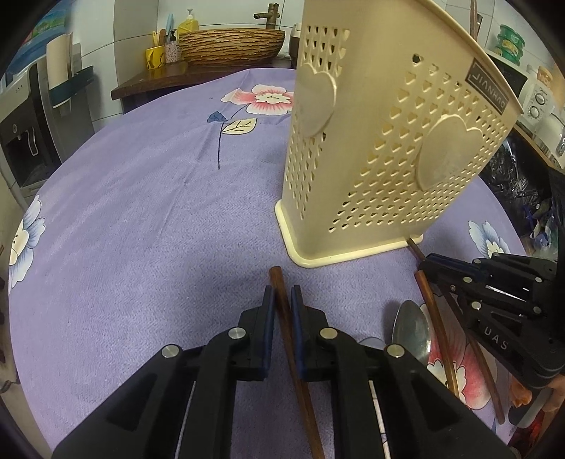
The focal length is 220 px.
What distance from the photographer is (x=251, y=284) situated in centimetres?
13.2

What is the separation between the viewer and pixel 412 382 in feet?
0.170

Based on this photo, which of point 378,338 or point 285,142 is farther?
point 285,142

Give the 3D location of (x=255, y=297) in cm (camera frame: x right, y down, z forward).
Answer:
(-1.7, 3.7, 12.8)

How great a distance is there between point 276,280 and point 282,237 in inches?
1.42

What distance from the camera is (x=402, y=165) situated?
8.2 cm

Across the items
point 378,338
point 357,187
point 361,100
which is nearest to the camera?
point 361,100

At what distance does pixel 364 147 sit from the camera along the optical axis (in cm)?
7.0

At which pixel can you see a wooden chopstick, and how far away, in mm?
[282,300], 125 mm

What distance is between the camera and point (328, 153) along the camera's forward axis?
0.079m

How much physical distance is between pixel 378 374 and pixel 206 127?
0.937 ft

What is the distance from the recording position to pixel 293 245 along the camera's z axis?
148 mm

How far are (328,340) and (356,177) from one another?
0.217 feet

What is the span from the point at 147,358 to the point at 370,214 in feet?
0.509

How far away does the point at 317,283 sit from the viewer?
13.9 centimetres

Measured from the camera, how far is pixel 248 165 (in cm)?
19.8

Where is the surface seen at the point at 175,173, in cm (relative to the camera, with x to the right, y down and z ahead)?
(-10.1, -6.0, 18.0)

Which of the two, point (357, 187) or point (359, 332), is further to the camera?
point (359, 332)
